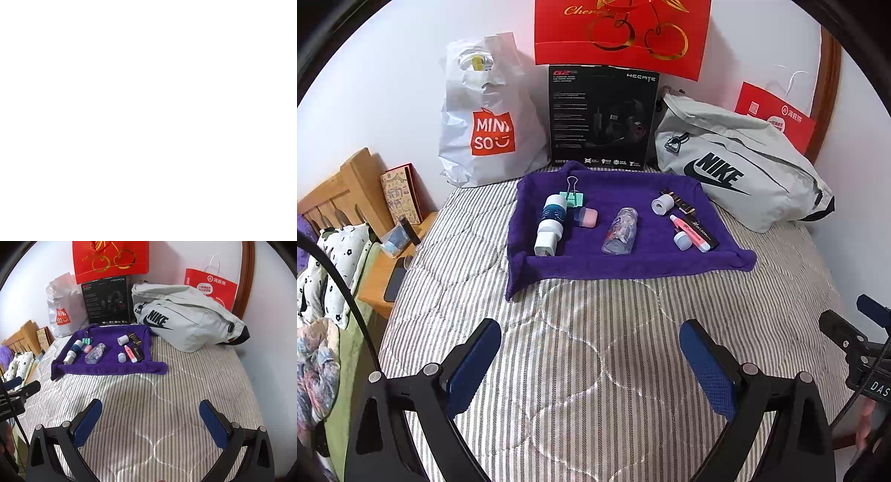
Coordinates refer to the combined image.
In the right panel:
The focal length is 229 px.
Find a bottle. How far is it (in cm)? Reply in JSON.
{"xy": [621, 230], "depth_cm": 31.1}
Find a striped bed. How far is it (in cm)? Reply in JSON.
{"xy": [594, 333], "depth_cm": 25.8}
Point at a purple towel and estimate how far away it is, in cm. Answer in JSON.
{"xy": [631, 261], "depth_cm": 28.3}
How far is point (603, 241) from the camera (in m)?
0.343
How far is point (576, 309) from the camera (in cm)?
27.7
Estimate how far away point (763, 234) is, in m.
0.385
